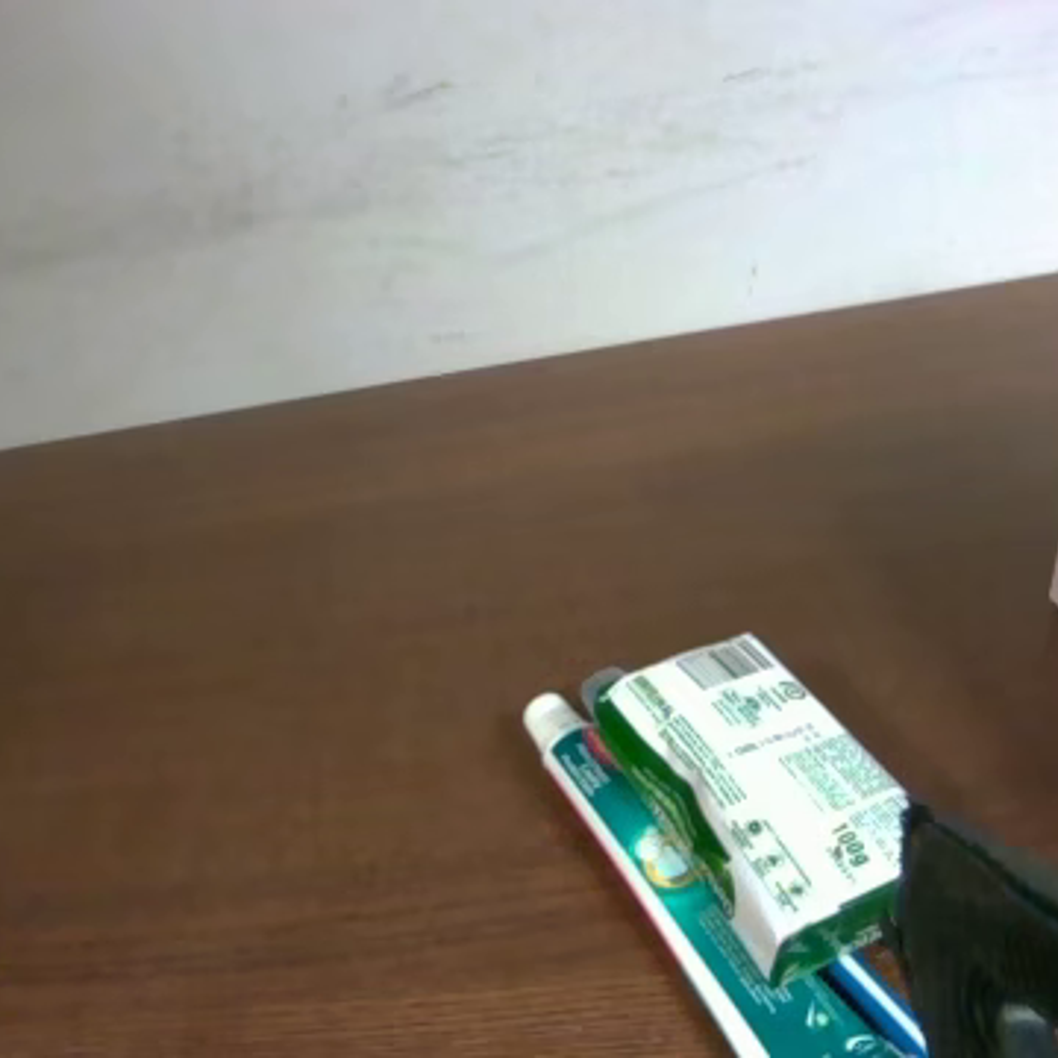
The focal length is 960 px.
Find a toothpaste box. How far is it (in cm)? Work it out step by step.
Location: (765, 783)
Edge pixels: (676, 657), (872, 940)
Size in pixels = sqrt((872 - 676)**2 + (940 - 657)**2) = 344 px
Physical size ~ 8.7 cm
Distance from the camera = focal length * physical size / size in pixels = 960 * 8.7 / 344 = 24.3 cm
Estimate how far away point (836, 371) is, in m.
0.53
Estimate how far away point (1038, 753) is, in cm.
29.1
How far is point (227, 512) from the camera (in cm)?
52.4
